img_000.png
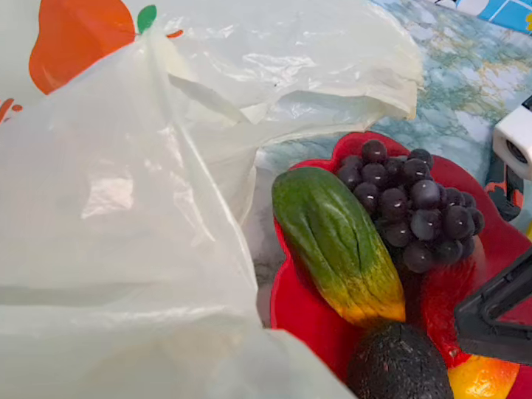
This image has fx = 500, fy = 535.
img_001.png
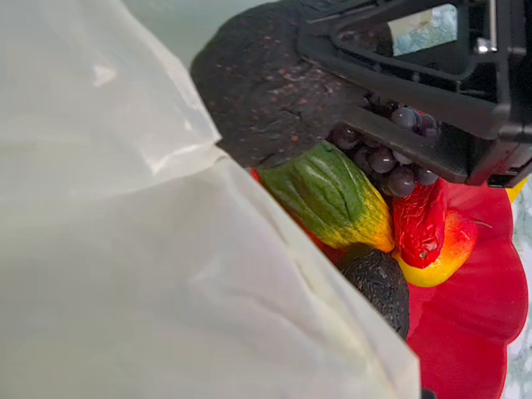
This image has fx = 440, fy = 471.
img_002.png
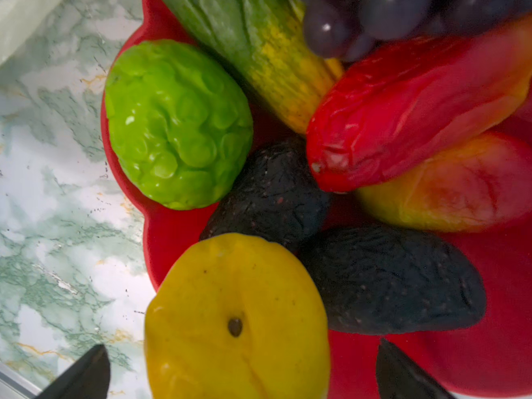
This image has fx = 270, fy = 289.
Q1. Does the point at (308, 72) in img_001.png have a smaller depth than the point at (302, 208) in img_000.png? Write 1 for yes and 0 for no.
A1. 1

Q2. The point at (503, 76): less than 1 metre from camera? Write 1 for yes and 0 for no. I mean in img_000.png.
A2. 1

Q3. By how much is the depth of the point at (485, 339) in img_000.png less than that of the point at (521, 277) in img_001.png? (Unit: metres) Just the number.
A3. 0.103

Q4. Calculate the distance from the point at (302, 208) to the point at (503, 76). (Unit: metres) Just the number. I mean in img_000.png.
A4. 0.498

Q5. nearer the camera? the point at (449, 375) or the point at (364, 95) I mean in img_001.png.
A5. point at (364, 95)

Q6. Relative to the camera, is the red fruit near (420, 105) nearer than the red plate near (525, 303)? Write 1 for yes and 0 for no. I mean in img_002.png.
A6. 1

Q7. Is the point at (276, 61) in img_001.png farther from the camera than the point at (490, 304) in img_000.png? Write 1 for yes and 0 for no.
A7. 0

